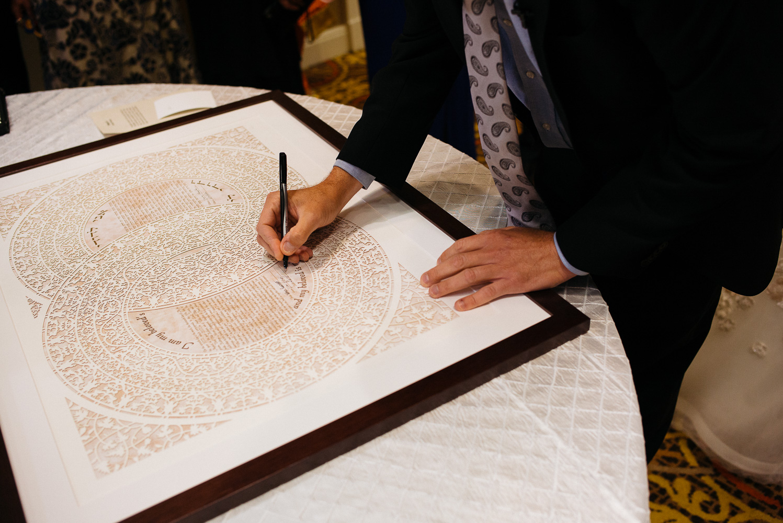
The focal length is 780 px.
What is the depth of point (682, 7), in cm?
66.2
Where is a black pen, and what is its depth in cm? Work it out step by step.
Location: (283, 203)
Edge pixels: (282, 152), (286, 270)
Size in the image = sqrt((286 - 282)**2 + (270 - 152)**2) = 118 px
Physical size ~ 13.3 cm
Distance = focal length * physical size / size in the image = 780 * 13.3 / 118 = 87.9 cm
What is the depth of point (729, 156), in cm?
72.1
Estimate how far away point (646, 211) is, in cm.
77.0
